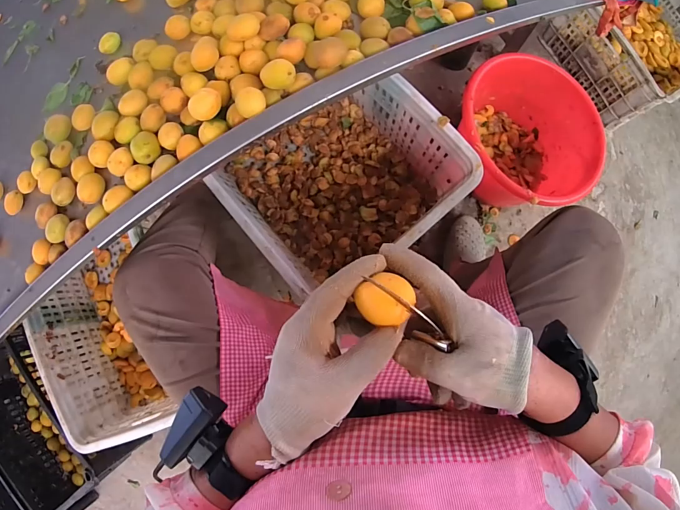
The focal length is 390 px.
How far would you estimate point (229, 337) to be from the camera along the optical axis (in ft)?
1.527

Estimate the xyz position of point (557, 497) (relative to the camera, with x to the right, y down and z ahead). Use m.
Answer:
(0.153, 0.161, 0.194)

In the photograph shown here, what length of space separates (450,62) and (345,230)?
1.783ft

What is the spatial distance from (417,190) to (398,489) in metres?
0.656

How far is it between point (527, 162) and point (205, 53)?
0.728 m

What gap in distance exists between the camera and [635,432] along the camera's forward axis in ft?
0.815

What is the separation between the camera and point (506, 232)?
2.814 feet

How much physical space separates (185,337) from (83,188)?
24.6 cm

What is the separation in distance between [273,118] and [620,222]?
96.6cm

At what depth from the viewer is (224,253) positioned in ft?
2.769

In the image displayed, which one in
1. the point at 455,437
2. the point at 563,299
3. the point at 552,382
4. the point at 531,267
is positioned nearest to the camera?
the point at 552,382

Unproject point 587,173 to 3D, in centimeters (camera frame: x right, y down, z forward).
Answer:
(47.4, -16.7, 61.8)

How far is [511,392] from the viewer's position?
0.226 m

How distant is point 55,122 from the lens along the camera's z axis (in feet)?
1.420

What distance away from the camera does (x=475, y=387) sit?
0.231 m

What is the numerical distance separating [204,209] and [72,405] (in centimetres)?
49.6

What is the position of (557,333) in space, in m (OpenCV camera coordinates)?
(0.192, 0.065, 0.295)

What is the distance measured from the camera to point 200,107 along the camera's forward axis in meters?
0.405

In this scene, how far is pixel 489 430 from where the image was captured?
0.262 m

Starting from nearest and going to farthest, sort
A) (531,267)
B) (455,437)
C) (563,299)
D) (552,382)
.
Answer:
(552,382) < (455,437) < (563,299) < (531,267)

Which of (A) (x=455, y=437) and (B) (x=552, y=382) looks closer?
(B) (x=552, y=382)

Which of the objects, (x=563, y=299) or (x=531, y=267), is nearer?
(x=563, y=299)

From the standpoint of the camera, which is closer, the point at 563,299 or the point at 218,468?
the point at 218,468
